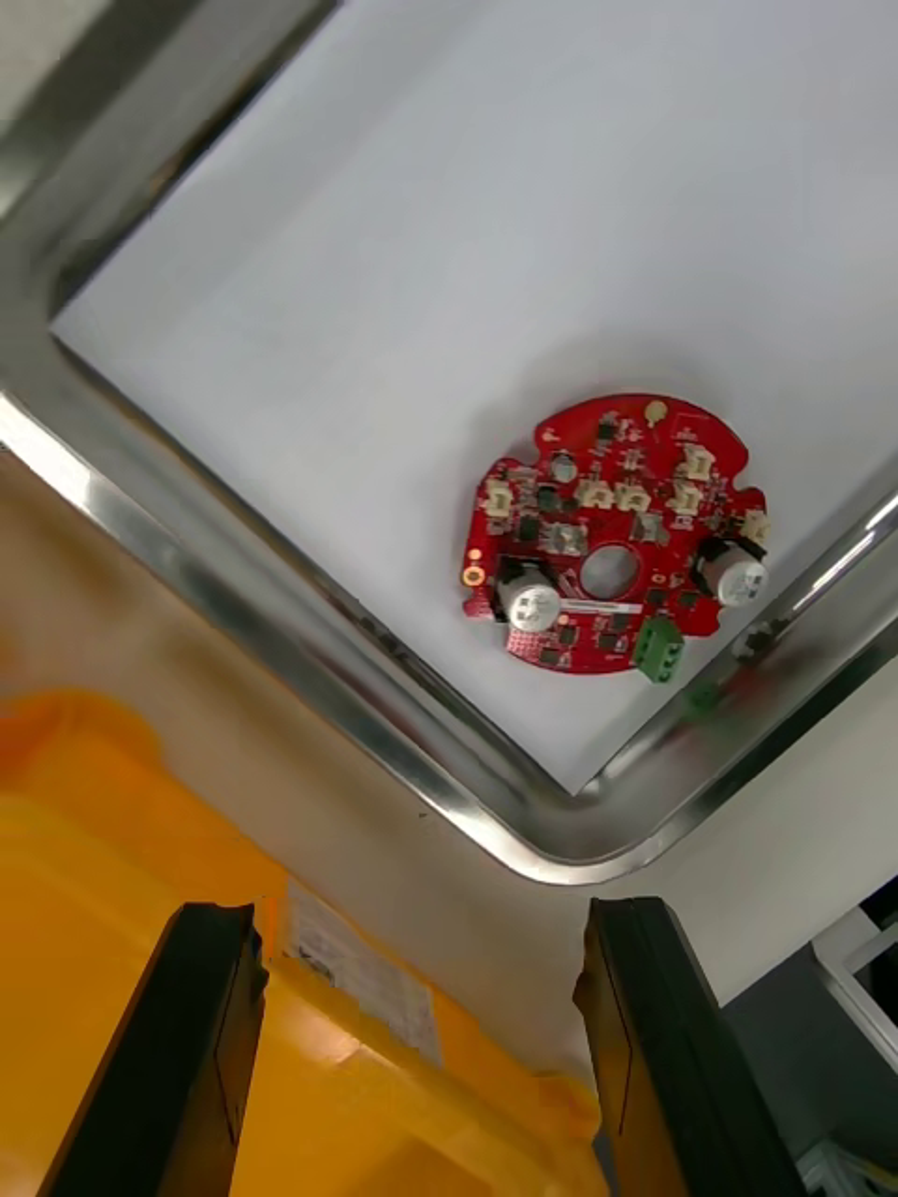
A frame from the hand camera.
To pick up the board @ (614, 539), how wide is it across? (in cm)
approximately 8.9 cm
Looking at this photo, what's the depth of the board @ (614, 539)? (in cm)
approximately 21.8 cm
